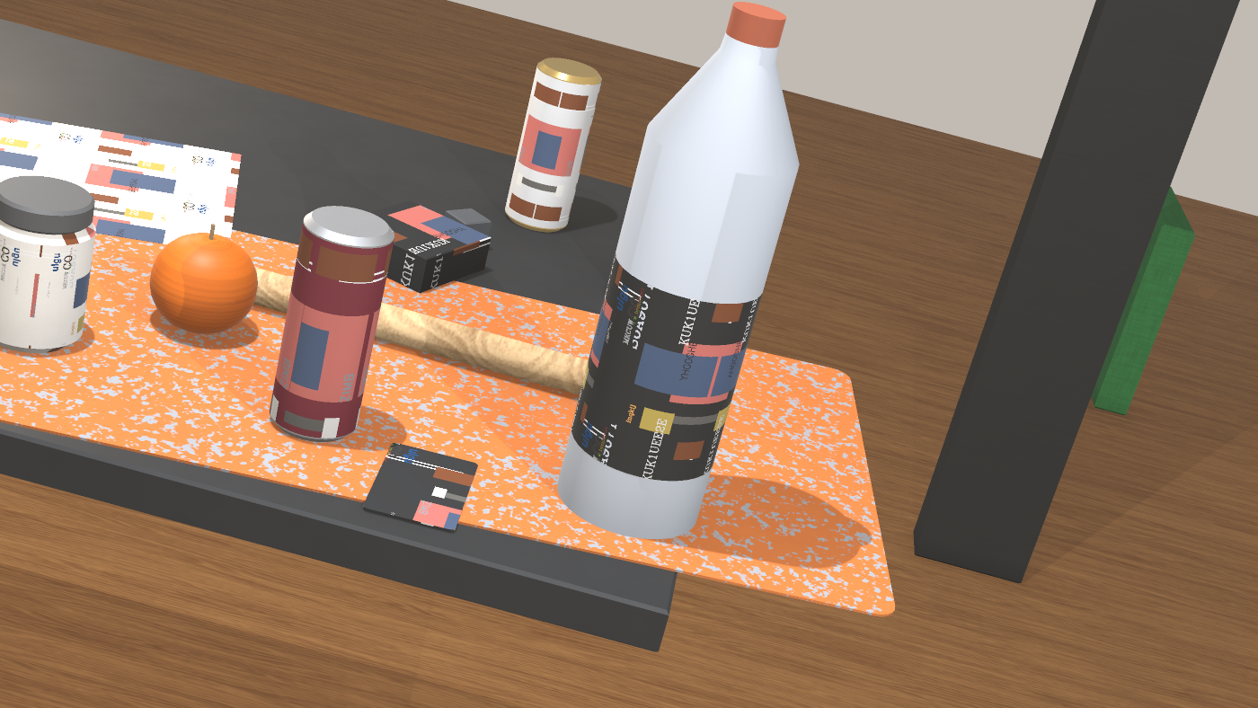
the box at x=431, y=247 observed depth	1.4m
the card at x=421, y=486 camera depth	1.1m
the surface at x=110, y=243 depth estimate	1.3m
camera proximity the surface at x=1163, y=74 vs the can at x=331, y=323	the can at x=331, y=323
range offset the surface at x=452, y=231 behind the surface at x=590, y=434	0.3m
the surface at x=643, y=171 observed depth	1.0m
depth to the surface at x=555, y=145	1.5m
